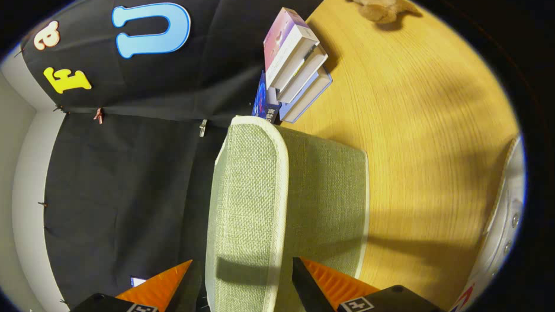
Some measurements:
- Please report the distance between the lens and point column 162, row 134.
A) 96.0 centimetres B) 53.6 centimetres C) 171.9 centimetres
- A
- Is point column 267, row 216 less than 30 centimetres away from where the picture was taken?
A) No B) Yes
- B
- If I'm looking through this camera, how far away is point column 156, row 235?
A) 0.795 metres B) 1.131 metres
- A
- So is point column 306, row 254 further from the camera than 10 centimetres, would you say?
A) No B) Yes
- B
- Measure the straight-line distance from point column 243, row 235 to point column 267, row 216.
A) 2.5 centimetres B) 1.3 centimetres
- A
